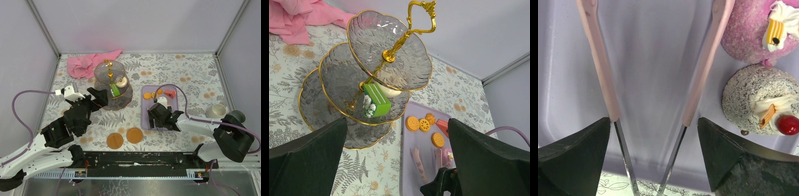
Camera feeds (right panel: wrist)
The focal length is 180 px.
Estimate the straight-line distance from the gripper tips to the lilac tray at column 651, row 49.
Around 5.9 centimetres to the lilac tray at column 651, row 49.

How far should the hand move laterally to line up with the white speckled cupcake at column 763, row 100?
7.3 centimetres to the right, roughly.

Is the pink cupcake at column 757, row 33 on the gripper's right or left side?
I'd say right.

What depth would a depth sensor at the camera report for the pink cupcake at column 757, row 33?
10.6 centimetres or so.

